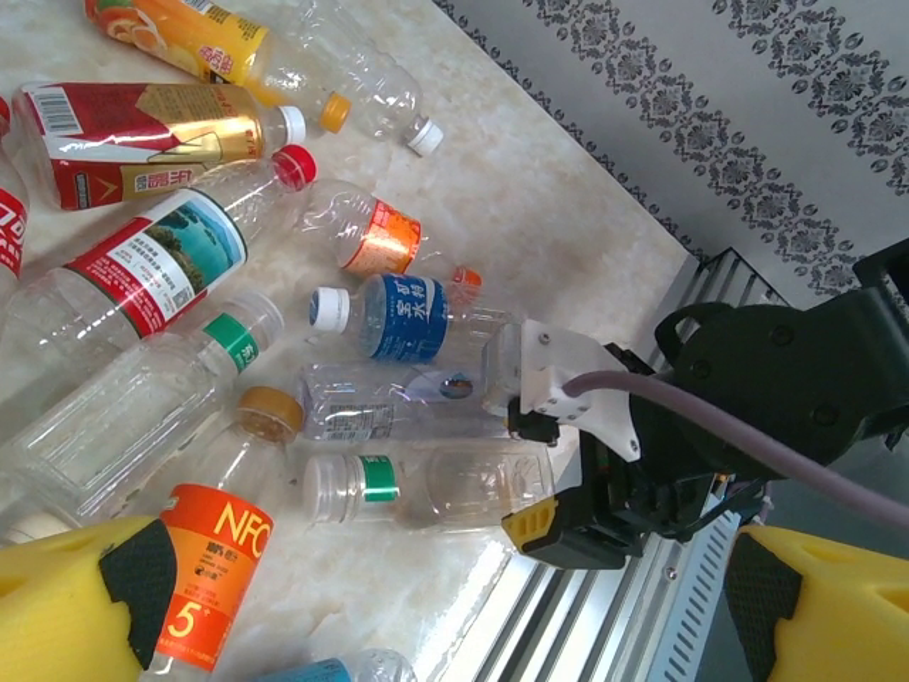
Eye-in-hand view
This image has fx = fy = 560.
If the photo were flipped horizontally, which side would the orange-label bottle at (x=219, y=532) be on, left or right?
Right
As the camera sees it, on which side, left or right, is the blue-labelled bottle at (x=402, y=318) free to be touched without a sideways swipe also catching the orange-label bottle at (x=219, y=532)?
Right
